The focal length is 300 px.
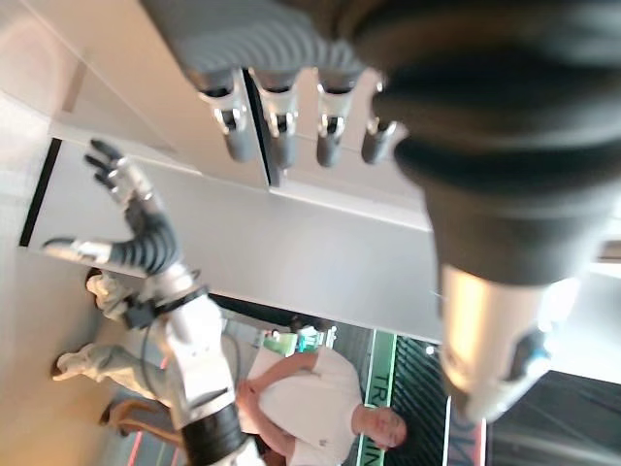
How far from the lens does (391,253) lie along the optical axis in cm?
123.0

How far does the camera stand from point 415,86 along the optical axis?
2.12 inches

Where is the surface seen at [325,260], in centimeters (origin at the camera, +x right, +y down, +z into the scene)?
(3.3, 4.1, 122.4)

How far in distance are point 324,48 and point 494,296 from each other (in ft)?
0.220

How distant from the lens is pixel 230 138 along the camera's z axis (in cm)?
16.1

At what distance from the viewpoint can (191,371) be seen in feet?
0.949

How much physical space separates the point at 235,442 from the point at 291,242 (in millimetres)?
958

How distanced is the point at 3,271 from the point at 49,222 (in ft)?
0.811

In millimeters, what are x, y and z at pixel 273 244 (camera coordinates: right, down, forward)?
(-178, -25, 1215)

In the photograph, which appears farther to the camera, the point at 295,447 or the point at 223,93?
the point at 295,447

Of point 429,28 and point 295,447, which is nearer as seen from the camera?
point 429,28

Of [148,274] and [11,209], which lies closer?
[148,274]

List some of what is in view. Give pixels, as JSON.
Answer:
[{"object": "white shirt", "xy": [319, 388]}]

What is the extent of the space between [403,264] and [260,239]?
0.585 meters

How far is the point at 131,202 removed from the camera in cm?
30.4

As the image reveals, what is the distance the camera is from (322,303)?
1230 millimetres

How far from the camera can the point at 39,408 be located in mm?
1242

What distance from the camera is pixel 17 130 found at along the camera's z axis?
1.097m
